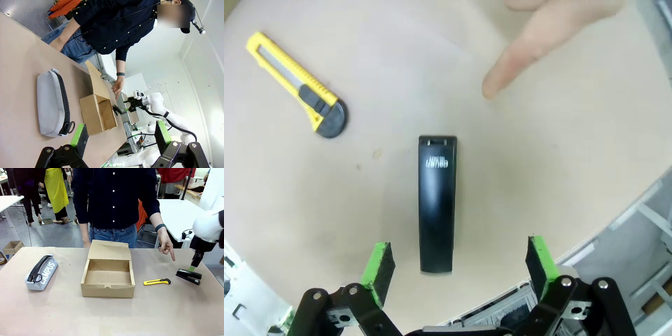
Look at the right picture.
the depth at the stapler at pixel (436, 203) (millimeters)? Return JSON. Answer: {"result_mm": 195}
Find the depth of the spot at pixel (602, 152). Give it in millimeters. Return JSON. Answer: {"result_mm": 227}
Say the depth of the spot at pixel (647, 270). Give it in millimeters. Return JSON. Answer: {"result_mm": 1414}
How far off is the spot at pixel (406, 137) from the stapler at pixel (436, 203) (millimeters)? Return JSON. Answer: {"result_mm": 67}
